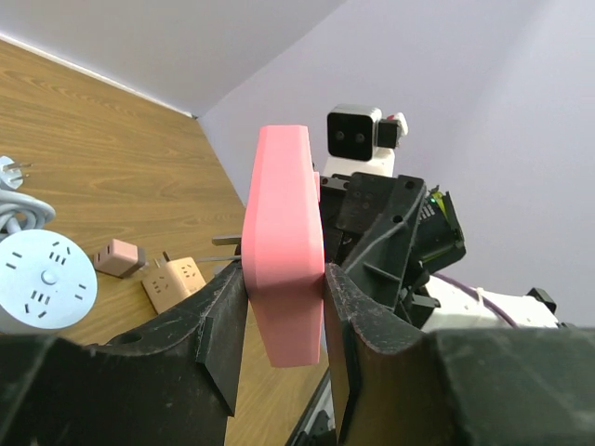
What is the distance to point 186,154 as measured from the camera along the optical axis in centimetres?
79.5

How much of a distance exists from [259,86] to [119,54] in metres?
0.36

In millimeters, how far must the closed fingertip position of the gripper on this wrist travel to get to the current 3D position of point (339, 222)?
145

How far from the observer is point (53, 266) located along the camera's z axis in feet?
1.14

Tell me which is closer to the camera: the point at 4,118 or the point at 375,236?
the point at 375,236

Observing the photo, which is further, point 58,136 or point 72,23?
point 72,23

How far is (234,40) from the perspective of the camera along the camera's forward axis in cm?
77.9

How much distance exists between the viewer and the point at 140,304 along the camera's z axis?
0.46m

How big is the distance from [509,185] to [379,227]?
67.3 cm

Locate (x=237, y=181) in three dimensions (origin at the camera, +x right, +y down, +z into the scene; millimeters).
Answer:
(-165, -123, 957)

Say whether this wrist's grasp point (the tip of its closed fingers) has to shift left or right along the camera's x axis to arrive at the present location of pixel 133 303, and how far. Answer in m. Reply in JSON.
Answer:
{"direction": "left", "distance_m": 0.204}

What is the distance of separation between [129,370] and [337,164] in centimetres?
30.5

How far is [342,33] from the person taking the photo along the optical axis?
86.0 centimetres

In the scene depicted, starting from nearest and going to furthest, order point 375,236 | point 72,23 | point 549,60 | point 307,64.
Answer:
point 375,236 < point 72,23 < point 549,60 < point 307,64

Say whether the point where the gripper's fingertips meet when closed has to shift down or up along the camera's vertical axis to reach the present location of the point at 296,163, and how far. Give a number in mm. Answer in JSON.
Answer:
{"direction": "up", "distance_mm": 47}

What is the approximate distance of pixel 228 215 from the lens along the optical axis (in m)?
0.82

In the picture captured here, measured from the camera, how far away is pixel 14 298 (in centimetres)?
30.6

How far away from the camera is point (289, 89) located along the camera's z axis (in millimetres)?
907

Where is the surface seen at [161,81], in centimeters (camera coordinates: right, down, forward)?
(-29.8, -31.5, 77.4)

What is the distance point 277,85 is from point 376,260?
2.570 ft

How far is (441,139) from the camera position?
32.03 inches

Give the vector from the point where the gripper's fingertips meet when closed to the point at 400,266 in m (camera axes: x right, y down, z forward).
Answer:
(0.075, 0.010, 0.102)

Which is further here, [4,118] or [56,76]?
[56,76]

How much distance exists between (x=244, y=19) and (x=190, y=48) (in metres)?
0.13

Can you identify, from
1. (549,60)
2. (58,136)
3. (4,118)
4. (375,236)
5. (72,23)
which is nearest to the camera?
(375,236)

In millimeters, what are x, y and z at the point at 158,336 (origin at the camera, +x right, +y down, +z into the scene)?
(-29, 22, 73)

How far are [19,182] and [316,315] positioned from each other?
0.43 metres
